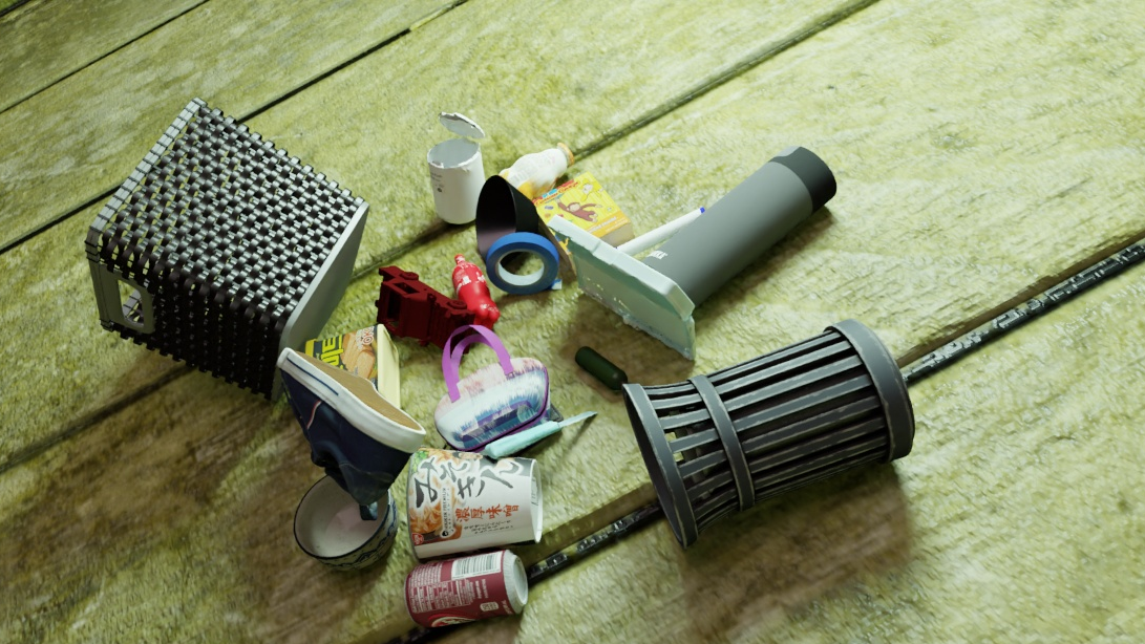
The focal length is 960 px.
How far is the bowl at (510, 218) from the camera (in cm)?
127.3
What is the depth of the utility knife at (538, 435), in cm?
102.9
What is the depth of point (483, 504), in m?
0.937
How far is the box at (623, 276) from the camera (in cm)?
109.5
